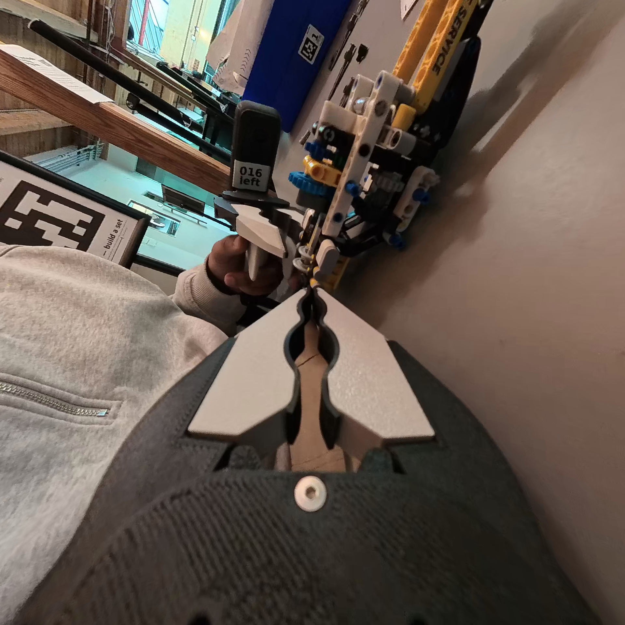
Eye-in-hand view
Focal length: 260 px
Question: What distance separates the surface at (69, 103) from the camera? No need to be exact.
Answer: about 138 centimeters

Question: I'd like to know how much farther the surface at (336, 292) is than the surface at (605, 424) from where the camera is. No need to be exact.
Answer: about 13 centimeters

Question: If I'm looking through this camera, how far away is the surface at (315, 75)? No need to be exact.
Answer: about 47 centimeters

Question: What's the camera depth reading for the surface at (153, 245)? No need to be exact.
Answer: about 393 centimeters

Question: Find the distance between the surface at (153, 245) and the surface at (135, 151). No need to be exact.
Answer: about 272 centimeters

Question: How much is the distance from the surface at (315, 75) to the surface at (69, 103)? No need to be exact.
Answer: about 170 centimeters

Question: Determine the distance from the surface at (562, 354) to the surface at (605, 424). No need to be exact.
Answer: about 2 centimeters

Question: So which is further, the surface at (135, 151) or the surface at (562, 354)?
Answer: the surface at (135, 151)

